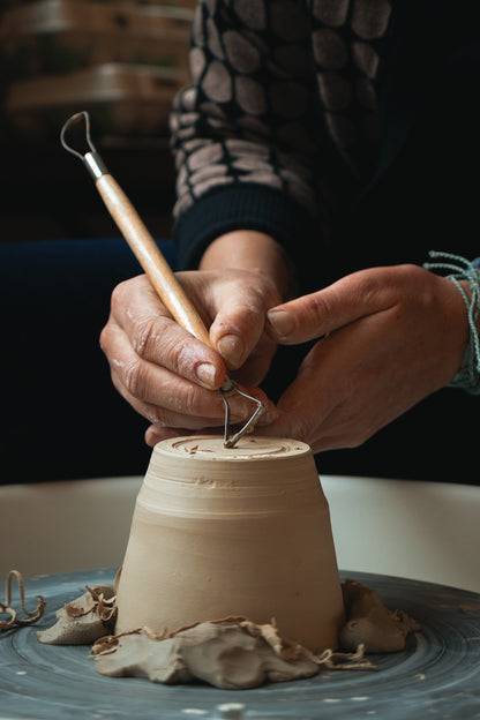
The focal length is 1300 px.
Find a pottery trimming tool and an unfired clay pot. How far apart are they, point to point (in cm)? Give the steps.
Pottery trimming tool: pixel (152, 263), depth: about 75.8 cm
Unfired clay pot: pixel (233, 540), depth: about 63.7 cm
Gap across the image: about 15.2 cm
Depth gap = 75.8 - 63.7 = 12.1 cm
Straight-line distance = sqrt(gap across the image^2 + depth gap^2) = sqrt(15.2^2 + 12.1^2) = 19.4 cm
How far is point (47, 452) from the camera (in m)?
1.033
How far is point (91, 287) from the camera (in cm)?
105.6
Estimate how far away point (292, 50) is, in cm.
102.3
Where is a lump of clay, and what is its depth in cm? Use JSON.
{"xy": [205, 655], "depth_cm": 60.8}
